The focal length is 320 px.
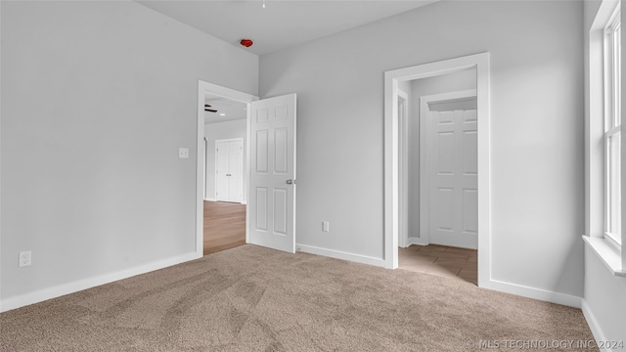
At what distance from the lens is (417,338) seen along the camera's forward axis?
1978 millimetres

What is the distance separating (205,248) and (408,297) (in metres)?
2.77

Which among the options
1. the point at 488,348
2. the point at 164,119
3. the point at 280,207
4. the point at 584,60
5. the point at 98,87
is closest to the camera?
the point at 488,348

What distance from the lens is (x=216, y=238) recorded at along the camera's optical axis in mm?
4902

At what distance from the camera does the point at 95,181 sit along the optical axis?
2912 mm

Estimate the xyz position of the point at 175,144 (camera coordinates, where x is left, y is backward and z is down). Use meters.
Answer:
(1.55, -3.57, -0.36)

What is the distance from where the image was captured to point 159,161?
3.42 metres

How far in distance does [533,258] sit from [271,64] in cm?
383

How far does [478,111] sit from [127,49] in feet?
11.2

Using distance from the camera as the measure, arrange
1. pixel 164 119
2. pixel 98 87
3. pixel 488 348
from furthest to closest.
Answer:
1. pixel 164 119
2. pixel 98 87
3. pixel 488 348

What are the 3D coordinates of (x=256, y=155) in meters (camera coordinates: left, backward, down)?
(0.79, -4.48, -0.28)

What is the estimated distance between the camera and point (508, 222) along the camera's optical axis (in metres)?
2.75

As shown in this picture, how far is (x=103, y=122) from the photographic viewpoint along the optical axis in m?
2.97

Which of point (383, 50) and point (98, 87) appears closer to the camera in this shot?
point (98, 87)

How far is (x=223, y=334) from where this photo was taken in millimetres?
2014

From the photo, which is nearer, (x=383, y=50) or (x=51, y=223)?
(x=51, y=223)

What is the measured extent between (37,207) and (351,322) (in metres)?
2.63

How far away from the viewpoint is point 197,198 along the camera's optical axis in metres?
3.79

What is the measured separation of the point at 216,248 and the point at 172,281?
1.26 metres

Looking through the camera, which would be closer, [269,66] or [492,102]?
[492,102]

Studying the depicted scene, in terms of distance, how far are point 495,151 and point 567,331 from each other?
1.44 metres

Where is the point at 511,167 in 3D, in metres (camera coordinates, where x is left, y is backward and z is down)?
(-1.70, -2.73, -0.07)

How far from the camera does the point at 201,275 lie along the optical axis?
3.18 m
